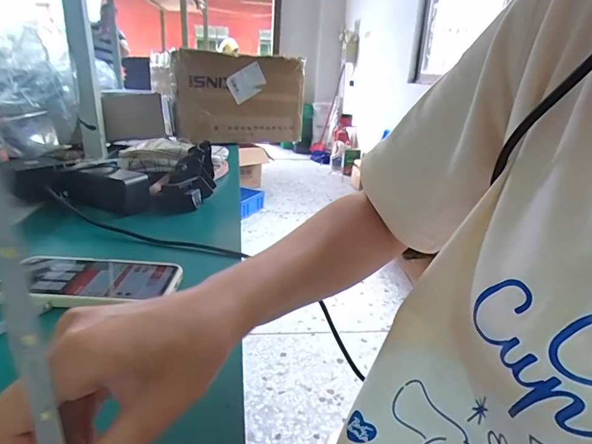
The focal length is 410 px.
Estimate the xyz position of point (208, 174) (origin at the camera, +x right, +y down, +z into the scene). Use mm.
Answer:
(-142, -77, 666)

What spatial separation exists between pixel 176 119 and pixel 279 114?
0.28 metres

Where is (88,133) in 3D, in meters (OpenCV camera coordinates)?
(-0.427, -0.181, 0.843)

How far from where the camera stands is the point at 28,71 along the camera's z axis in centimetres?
69.5

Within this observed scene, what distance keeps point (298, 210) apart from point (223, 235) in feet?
7.81

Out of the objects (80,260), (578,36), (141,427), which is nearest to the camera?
(141,427)

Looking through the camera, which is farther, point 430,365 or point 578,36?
point 430,365

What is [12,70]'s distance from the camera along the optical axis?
26.46 inches

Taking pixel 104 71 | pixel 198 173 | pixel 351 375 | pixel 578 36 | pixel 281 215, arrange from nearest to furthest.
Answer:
pixel 578 36 < pixel 198 173 < pixel 104 71 < pixel 351 375 < pixel 281 215

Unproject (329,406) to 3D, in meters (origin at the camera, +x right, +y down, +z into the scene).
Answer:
(0.102, 0.564, 1.278)

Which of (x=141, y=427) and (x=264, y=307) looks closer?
(x=141, y=427)

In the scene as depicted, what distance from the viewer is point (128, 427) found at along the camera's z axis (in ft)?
0.57

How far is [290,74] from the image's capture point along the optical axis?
1164 mm

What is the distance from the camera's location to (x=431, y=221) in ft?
1.01

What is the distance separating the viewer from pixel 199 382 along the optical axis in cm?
19.4

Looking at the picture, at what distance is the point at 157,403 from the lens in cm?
18.0

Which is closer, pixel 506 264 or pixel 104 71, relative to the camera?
pixel 506 264

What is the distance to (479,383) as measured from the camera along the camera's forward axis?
23.7cm

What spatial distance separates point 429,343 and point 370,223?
0.379ft

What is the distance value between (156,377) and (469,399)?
18.3 cm

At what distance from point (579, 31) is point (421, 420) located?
0.779 feet

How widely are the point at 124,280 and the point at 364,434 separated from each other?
10.27 inches

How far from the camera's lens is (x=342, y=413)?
4.112ft
